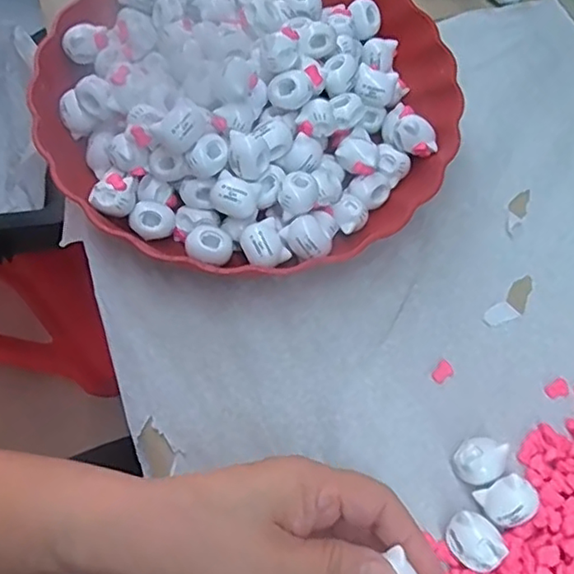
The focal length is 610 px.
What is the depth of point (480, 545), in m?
0.272
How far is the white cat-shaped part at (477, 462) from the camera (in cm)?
29.9
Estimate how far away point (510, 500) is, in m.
0.276
